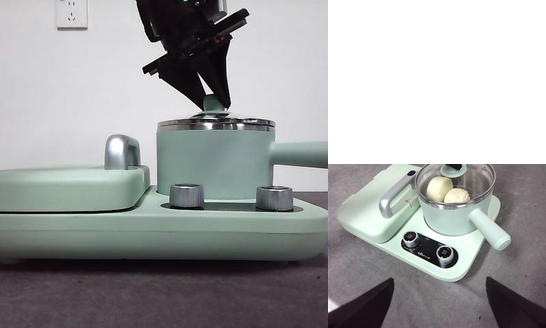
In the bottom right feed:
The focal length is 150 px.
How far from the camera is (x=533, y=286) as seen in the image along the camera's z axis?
0.31 metres

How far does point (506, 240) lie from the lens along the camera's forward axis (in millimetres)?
239

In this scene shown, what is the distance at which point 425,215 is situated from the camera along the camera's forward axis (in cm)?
33.2

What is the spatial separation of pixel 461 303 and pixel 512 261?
0.15 m

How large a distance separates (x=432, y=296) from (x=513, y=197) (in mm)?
362

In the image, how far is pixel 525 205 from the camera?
17.02 inches

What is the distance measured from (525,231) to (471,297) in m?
0.22

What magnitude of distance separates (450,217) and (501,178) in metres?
0.34

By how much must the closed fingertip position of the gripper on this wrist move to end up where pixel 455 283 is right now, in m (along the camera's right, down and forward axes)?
(0.033, 0.052, 0.211)

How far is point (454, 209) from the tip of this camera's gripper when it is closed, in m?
0.17

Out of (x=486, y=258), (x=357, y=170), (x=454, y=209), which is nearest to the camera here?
(x=454, y=209)

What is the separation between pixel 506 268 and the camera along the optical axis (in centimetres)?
33.9

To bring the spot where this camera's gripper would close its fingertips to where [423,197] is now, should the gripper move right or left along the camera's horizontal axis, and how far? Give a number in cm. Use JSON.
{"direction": "left", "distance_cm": 3.0}

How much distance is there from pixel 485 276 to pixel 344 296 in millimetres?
317

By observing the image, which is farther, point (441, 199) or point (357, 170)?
point (357, 170)

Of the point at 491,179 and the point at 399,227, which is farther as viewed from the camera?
the point at 399,227

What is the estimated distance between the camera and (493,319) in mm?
288

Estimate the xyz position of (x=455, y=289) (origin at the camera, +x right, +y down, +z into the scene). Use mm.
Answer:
(34, 94, 326)

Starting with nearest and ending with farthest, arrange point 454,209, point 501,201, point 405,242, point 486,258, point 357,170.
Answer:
point 454,209, point 405,242, point 486,258, point 501,201, point 357,170

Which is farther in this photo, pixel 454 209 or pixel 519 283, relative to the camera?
pixel 519 283

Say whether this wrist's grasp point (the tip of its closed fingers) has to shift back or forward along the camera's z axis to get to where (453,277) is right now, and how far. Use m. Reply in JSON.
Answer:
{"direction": "forward", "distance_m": 0.161}

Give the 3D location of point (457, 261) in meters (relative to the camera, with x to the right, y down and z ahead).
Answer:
(0.035, 0.031, 0.301)

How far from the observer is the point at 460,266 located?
0.29 m

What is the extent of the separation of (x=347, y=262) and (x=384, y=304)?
35.3 cm

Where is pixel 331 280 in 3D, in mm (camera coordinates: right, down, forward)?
(-261, 83, 373)

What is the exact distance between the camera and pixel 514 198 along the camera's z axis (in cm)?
45.2

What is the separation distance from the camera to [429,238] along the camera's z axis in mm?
338
